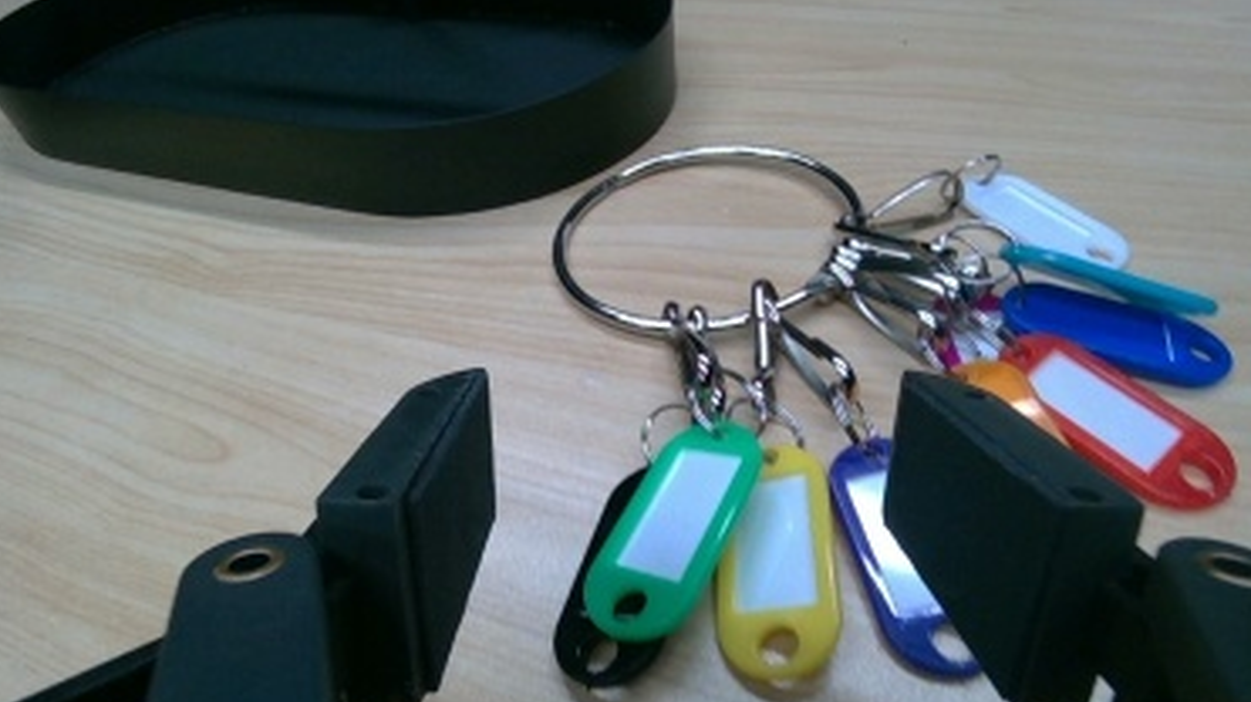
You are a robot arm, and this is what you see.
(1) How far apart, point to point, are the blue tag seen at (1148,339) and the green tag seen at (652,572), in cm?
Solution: 12.3
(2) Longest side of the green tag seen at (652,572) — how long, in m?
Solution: 0.047
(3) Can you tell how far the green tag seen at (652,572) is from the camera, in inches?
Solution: 5.0
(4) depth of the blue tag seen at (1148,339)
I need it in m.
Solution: 0.160
